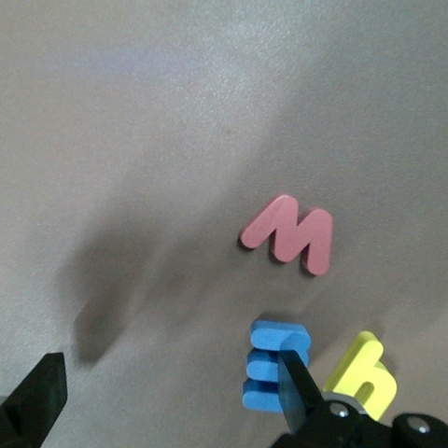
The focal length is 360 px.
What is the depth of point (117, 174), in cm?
14.2
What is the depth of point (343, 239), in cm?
14.4
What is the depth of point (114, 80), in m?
0.137
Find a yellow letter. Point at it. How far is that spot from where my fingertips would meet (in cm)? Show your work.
Where the fingertips would meet: at (172, 357), depth ≈ 16.4 cm
Yellow letter: at (360, 377), depth ≈ 14.5 cm
Ahead = object depth − fingertip depth = 14.5 − 16.4 = -1.9 cm
Right of the fingertips ≈ 7.7 cm
Down from the fingertips ≈ 0.2 cm
Straight-line distance = √(ahead² + right² + down²) = √((-1.9)² + 7.7² + 0.2²) = 7.9 cm
